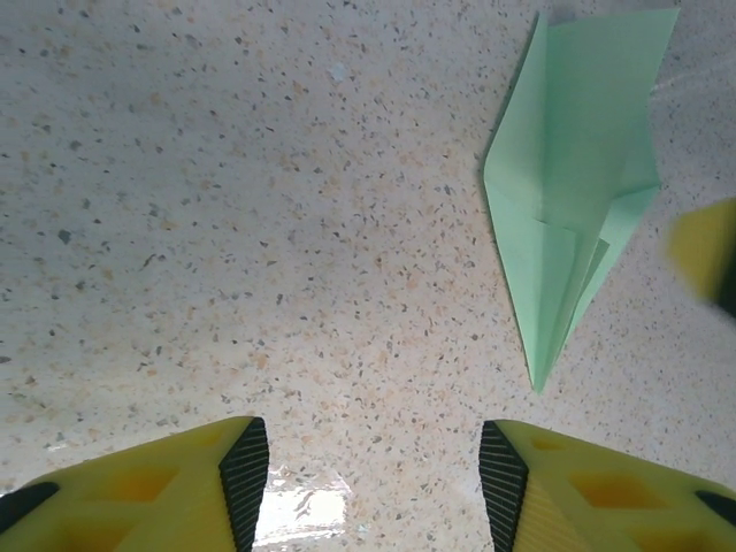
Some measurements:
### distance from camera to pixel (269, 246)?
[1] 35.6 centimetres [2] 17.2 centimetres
2

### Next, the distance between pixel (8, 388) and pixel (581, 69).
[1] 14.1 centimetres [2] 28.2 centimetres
2

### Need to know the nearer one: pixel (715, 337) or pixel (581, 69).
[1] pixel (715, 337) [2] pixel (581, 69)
2

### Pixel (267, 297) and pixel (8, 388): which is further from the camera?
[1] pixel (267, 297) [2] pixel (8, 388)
1

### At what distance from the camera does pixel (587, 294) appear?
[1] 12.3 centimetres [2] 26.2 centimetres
2

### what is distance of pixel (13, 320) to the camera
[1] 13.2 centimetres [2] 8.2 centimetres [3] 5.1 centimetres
1

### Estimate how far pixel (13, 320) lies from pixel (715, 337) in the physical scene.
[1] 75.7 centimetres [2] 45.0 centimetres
2

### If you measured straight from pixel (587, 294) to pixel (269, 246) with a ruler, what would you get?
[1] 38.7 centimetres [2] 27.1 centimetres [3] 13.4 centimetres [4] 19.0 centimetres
4

